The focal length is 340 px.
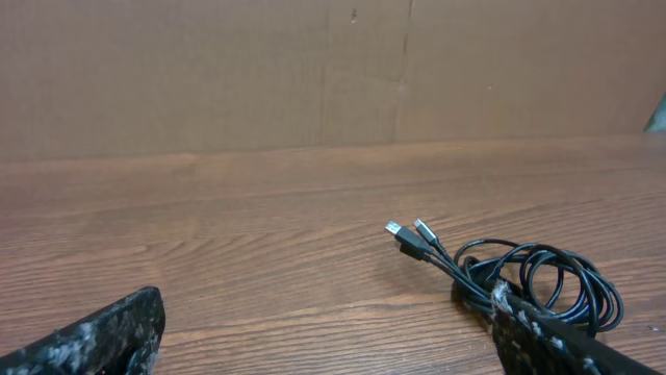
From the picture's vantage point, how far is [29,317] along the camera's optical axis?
11.14 inches

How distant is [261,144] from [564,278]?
1.588ft

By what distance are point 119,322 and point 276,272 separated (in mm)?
274

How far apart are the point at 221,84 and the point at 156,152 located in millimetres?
160

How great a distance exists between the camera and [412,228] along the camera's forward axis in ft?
1.383

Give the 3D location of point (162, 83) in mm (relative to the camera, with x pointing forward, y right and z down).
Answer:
(522, -266, -162)

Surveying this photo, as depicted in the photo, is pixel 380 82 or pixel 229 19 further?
pixel 380 82

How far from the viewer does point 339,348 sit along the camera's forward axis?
0.272 m

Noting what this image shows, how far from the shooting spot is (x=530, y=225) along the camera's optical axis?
43.9cm

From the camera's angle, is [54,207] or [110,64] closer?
[54,207]

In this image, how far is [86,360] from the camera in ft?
0.218

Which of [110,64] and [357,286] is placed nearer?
[357,286]

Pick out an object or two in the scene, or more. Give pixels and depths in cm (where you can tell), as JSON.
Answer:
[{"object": "cables", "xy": [546, 275]}, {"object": "brown cardboard wall", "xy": [209, 73], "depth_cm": 53.1}]

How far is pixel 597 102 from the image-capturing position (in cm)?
75.4

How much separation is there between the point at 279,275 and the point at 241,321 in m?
0.061

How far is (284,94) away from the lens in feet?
1.889

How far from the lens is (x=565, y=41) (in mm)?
660

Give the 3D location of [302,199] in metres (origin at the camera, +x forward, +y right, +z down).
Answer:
(0.467, -0.044, 0.016)
